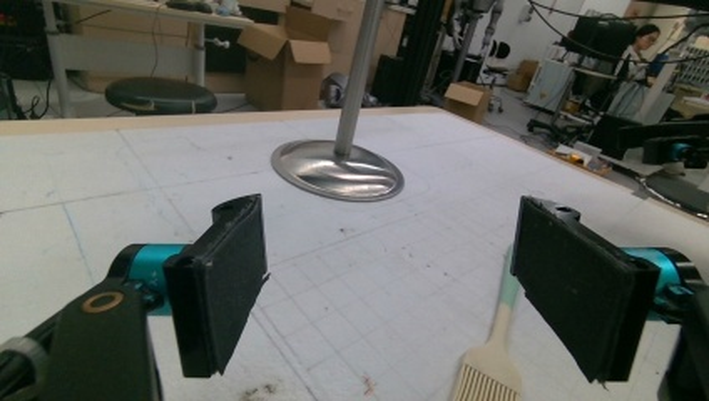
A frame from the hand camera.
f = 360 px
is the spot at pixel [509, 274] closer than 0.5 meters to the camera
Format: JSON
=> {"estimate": true}
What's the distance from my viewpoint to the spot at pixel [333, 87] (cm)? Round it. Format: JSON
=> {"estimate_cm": 267}
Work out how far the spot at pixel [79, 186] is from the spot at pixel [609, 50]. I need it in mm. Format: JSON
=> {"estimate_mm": 4203}
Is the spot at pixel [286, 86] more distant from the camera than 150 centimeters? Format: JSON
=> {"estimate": true}
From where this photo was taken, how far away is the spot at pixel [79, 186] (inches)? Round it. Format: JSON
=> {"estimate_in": 11}
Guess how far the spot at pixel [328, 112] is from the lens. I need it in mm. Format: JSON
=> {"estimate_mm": 589}
